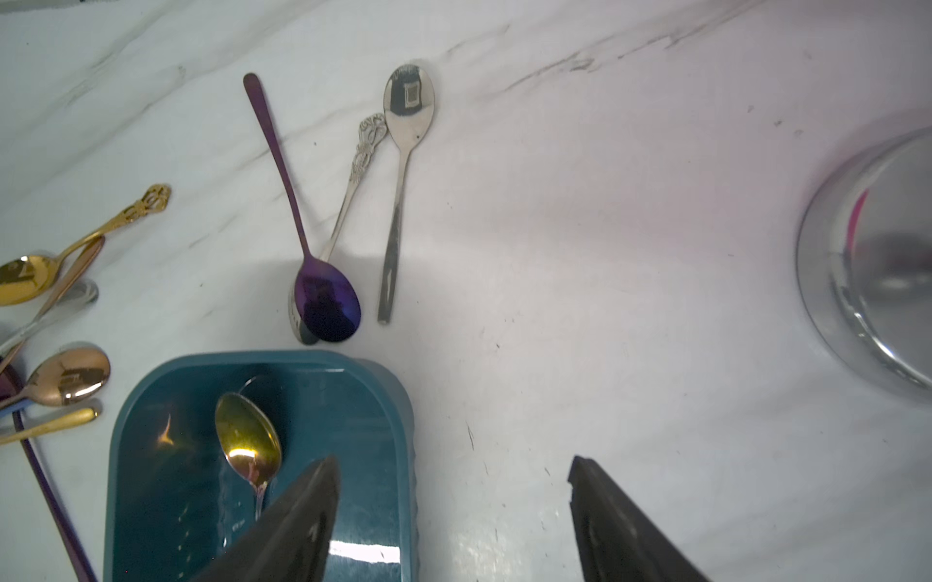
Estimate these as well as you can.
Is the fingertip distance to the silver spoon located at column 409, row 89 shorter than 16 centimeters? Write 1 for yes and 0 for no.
0

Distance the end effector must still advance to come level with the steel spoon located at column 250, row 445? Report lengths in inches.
3.2 inches.

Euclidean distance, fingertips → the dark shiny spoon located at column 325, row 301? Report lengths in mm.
My estimate: 157 millimeters.

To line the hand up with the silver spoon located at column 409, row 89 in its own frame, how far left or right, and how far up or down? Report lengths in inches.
Move the gripper 1.2 inches left and 4.1 inches up.

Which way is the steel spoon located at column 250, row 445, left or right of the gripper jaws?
Should be left.

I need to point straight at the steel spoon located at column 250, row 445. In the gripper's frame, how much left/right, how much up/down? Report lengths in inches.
To center the steel spoon located at column 250, row 445 on the tool axis, the gripper moves 5.1 inches left and 3.4 inches down.

